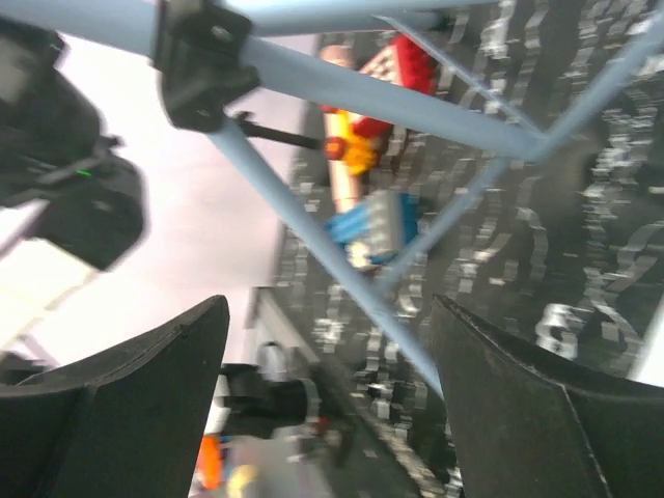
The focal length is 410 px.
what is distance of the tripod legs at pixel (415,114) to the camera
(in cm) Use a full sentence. The depth of the tripod legs at pixel (415,114) is 20.5 cm.
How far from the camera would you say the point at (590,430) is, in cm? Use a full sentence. The estimated depth of the point at (590,430) from the camera is 5.7 cm.
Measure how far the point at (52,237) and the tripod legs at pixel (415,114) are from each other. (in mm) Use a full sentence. From the point at (52,237) to the tripod legs at pixel (415,114) it is 269 mm.
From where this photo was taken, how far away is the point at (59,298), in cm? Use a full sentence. The range from the camera to the point at (59,298) is 32.6 cm.
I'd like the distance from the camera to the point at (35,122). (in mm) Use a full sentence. The estimated depth of the point at (35,122) from the camera is 240 mm.
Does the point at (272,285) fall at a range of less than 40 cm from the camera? no
